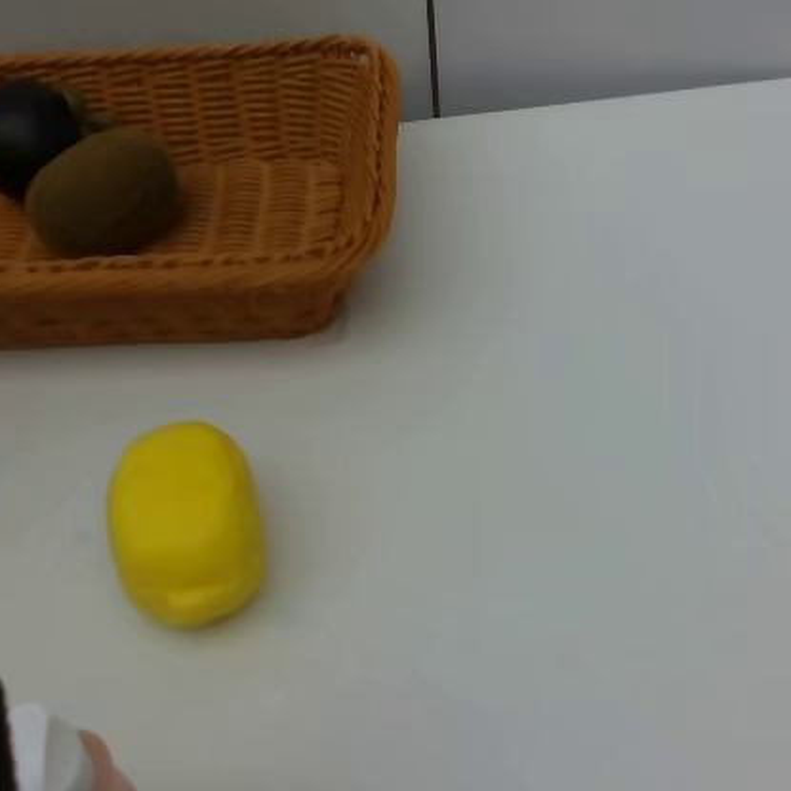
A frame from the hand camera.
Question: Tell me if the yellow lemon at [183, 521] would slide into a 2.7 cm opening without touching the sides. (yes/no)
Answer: no

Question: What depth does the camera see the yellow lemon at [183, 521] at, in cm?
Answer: 41.1

